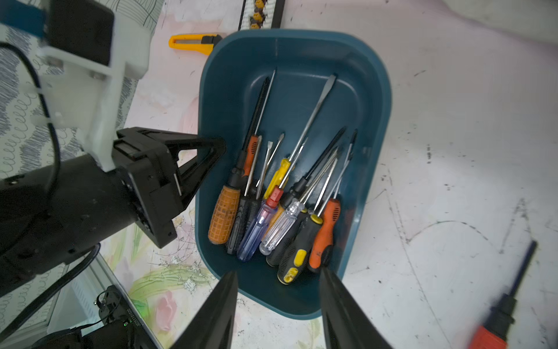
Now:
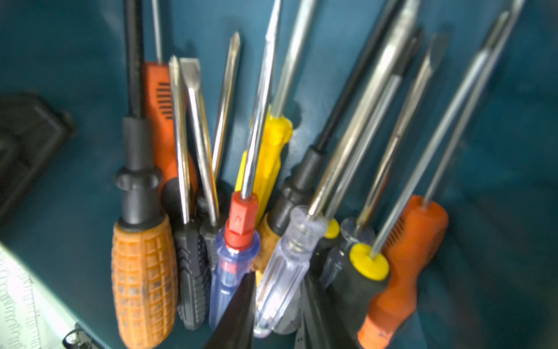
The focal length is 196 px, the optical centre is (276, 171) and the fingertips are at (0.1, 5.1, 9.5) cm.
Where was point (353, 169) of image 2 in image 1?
[315, 188]
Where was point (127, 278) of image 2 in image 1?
[222, 205]
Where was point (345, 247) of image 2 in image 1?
[308, 215]
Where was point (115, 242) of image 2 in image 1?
[222, 191]
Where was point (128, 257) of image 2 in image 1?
[226, 197]
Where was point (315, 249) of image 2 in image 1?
[297, 216]
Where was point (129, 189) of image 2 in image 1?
[234, 173]
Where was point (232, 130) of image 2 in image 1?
[272, 163]
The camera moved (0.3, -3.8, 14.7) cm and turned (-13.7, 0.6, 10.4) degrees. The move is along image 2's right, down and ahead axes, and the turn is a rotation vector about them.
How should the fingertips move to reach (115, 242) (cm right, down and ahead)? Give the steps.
Match in image 1: (222, 191)
Lens distortion: small
Corrected for the turn = (222, 191) rotated by (13.7, -0.6, -10.4) degrees = (220, 154)
Parallax in x = 220 - 115 = 105 px
Pixels from centre = 220 - 276 = -56 px
Depth = (focal length * move right - pixels from centre * move ahead) / parallax = (196 * 0.3 - (-56) * 14.7) / 105 = (58.8 - (-823.2)) / 105 = 882 / 105 = 8.4 cm
Right of the camera ≈ -6.9 cm
Down from the camera ≈ 2.8 cm
Offset = (right, down, depth) - fingertips = (-6.9, 2.8, 8.4) - (0.1, 5.1, 9.5) = (-7.0, -2.3, -1.1) cm
Between the fingers? no
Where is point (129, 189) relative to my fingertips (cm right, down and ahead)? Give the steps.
Match in image 1: (234, 173)
Lens distortion: small
Corrected for the turn = (234, 173) rotated by (13.7, -0.6, -10.4) degrees = (228, 134)
Parallax in x = 228 - 129 = 99 px
Pixels from centre = 228 - 276 = -48 px
Depth = (focal length * move right - pixels from centre * move ahead) / parallax = (196 * 0.3 - (-48) * 14.7) / 99 = (58.8 - (-705.6)) / 99 = 764.4 / 99 = 7.7 cm
Right of the camera = (x - centre x) * depth / focal length = (129 - 276) * 7.7 / 196 = -5.8 cm
Down from the camera = (y - centre y) * depth / focal length = (189 - 171) * 7.7 / 196 = 0.7 cm
Offset = (right, down, depth) - fingertips = (-5.8, 0.7, 7.7) - (0.1, 5.1, 9.5) = (-5.9, -4.4, -1.8) cm
Between the fingers? no
